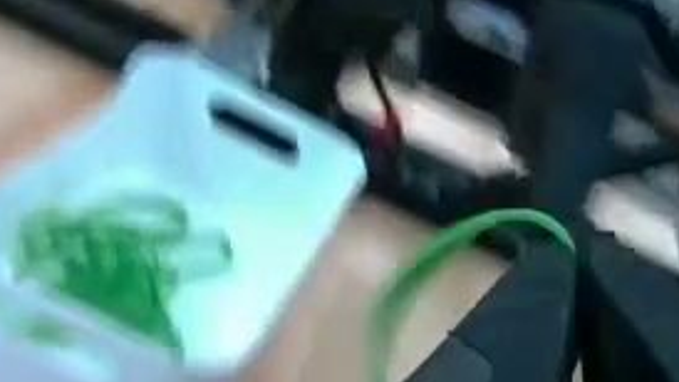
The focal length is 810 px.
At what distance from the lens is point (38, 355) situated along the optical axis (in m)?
0.339

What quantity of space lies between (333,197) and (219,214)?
74 millimetres

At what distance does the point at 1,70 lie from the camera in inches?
21.38

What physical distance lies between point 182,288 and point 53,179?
0.083 meters

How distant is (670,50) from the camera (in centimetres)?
18.0

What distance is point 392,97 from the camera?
0.627m

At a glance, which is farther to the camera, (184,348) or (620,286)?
(184,348)

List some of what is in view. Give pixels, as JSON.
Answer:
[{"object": "green rubber band", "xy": [444, 256]}]

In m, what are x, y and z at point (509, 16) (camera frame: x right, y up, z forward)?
(0.044, 0.045, 0.203)

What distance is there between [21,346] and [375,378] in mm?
184

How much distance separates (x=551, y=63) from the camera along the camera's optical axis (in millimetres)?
179

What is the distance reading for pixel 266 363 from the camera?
43.4cm

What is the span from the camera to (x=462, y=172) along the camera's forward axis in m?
0.601

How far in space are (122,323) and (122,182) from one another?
9.1 cm

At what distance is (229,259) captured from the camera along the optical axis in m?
0.471

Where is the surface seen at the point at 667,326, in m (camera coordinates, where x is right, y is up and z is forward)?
(0.031, -0.013, 0.073)

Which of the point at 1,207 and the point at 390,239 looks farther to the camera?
the point at 390,239
